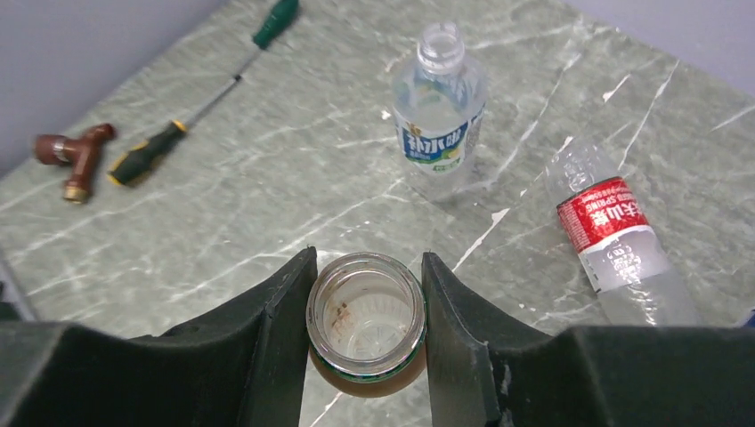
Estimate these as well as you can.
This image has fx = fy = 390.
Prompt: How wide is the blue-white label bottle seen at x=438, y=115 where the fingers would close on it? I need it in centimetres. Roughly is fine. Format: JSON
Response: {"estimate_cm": 7}

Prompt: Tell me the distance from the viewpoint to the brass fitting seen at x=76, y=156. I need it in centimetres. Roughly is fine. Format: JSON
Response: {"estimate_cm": 47}

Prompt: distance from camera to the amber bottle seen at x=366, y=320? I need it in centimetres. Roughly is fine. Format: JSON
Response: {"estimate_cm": 13}

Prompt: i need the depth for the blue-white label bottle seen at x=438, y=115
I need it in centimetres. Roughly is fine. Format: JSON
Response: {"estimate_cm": 28}

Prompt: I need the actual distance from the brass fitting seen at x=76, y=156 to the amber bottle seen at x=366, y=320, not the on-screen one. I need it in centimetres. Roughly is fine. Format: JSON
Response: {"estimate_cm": 52}

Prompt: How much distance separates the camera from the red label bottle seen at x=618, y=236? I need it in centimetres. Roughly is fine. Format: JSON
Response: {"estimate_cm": 32}

